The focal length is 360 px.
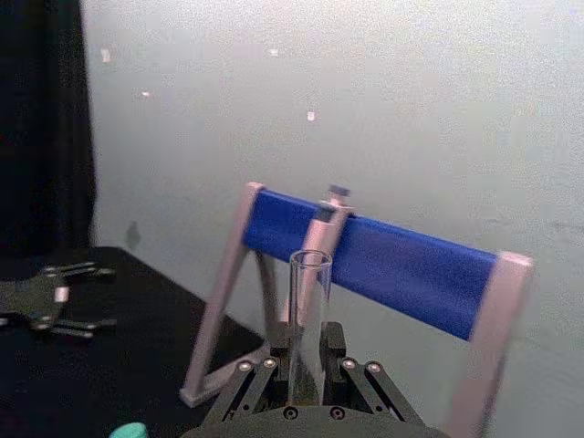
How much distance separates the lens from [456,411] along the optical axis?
0.26 meters

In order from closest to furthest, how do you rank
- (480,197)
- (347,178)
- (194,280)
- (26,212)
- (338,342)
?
(338,342), (480,197), (347,178), (194,280), (26,212)

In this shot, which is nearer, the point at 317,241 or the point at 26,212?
the point at 317,241

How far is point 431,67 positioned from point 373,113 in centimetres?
7.8

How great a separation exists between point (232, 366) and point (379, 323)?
211 mm

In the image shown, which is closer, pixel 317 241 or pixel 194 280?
pixel 317 241

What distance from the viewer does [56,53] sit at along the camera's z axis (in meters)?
0.84

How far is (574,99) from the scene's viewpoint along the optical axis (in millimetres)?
308

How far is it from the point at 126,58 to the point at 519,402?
2.950 ft

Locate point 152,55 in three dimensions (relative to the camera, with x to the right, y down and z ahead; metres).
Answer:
(-0.274, -0.328, 0.713)

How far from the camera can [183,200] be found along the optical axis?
705 mm

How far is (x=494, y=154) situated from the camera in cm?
35.2

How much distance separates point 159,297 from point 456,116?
58.5 cm

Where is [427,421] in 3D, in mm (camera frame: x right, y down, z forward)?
(166, 244, 430)

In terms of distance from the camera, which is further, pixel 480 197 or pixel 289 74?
pixel 289 74

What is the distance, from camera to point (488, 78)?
34.7cm

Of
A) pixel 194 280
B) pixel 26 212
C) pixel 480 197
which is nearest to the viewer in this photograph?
pixel 480 197

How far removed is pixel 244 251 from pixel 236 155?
221mm

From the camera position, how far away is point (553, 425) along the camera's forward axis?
1.135 feet

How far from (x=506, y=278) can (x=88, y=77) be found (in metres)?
1.00

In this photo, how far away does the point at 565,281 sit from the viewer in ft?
1.08

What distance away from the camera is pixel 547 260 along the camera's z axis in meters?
0.33

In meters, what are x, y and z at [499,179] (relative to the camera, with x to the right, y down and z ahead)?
(0.207, -0.039, 0.352)
